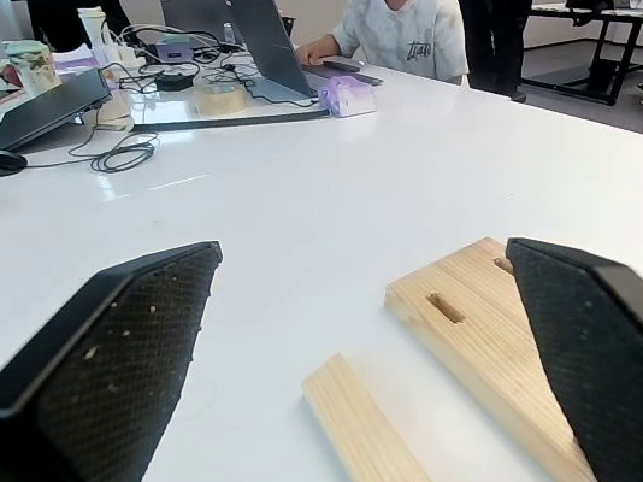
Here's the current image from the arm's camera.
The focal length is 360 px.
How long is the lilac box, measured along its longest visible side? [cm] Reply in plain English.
My estimate is 11.9 cm.
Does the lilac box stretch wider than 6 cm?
Yes
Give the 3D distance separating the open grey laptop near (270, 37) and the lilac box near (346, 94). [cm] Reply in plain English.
Estimated: 29.0 cm.
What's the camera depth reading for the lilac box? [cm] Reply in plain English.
Its depth is about 77.0 cm.
